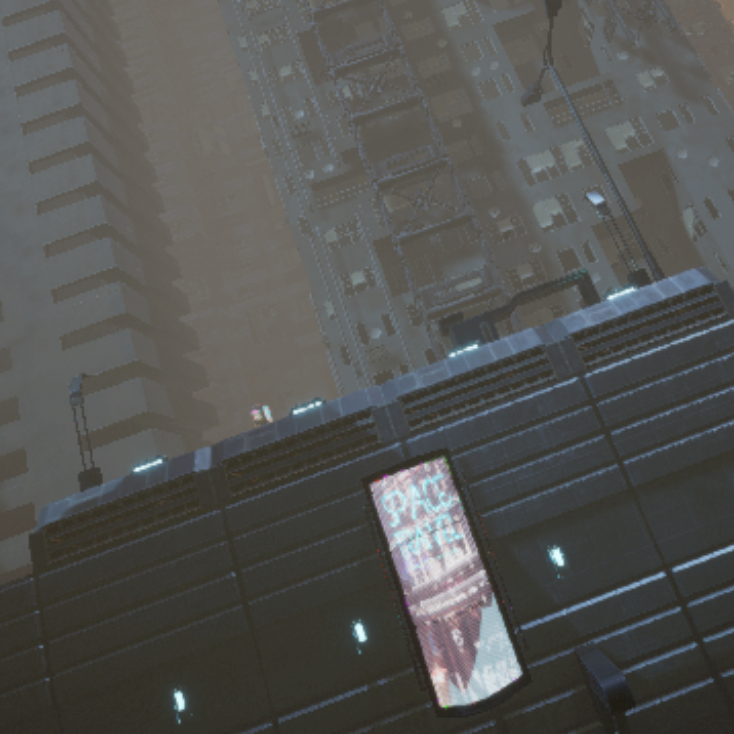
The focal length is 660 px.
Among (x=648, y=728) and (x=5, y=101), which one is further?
(x=5, y=101)

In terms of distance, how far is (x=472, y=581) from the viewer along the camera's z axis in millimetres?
20142

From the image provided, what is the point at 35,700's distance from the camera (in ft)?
68.9

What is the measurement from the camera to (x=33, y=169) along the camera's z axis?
1644 inches

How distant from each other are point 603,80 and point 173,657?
121 feet

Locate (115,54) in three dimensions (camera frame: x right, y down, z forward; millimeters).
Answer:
(-21361, -26904, 54423)

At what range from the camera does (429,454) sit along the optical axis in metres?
19.9

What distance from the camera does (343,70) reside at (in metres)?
37.0

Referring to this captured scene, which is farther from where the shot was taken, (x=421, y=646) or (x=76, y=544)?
(x=76, y=544)

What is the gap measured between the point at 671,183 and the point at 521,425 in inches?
978

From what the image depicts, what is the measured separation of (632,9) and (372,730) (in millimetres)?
38209

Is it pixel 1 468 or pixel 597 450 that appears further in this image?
pixel 1 468

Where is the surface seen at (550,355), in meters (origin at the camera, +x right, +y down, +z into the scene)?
(6.02, -0.46, 21.13)

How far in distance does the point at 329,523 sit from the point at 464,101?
28.5 m

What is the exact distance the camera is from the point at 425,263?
3849cm

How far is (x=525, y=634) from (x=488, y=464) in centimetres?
474

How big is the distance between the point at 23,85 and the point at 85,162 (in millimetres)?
8020

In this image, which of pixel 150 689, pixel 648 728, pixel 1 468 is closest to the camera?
pixel 648 728

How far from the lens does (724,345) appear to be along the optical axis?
20129mm

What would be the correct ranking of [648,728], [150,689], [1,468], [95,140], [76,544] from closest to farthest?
[648,728] → [150,689] → [76,544] → [1,468] → [95,140]

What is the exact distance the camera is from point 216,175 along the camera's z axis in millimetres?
75110

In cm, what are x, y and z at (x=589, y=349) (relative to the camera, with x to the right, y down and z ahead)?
(728, -65, 2101)

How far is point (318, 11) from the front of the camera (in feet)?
124
